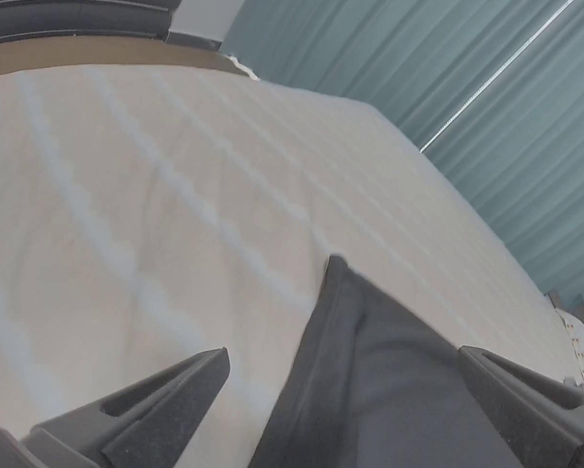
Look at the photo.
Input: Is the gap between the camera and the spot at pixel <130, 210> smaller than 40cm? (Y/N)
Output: Y
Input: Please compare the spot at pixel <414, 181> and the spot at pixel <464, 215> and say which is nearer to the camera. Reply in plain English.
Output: The spot at pixel <414, 181> is nearer.
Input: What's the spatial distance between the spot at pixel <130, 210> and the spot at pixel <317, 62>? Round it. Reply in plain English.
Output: Estimated: 160cm.
